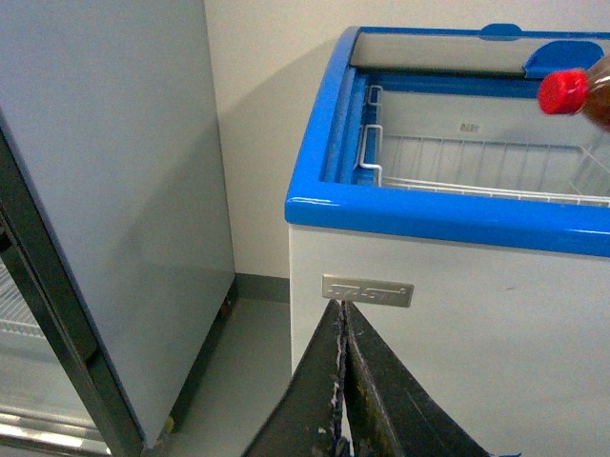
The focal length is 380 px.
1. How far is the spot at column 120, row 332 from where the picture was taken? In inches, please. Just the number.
24.1
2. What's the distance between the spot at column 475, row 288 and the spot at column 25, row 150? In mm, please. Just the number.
462
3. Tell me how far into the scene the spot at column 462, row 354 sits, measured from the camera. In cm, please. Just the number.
32.6
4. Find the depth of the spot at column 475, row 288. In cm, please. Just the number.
28.4
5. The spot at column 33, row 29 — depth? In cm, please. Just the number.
39.6
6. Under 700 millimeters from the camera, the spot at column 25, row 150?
yes
